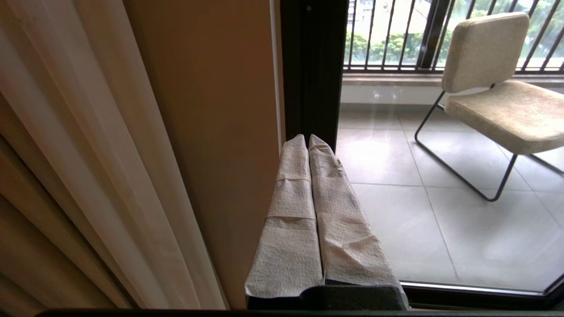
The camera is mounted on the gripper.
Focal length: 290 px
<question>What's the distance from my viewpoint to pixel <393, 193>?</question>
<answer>63.8 in from the camera.</answer>
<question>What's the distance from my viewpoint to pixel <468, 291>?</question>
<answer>44.8 in from the camera.</answer>
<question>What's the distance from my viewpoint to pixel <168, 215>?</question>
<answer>22.6 in from the camera.</answer>
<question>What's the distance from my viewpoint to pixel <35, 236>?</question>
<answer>20.0 in from the camera.</answer>
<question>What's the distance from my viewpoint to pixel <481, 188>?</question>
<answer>63.7 in from the camera.</answer>
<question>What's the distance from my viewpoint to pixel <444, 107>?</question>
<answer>66.7 in from the camera.</answer>
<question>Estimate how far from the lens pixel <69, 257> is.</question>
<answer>It's roughly 21.6 in from the lens.</answer>
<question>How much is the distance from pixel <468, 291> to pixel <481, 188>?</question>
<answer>My estimate is 28.4 in.</answer>
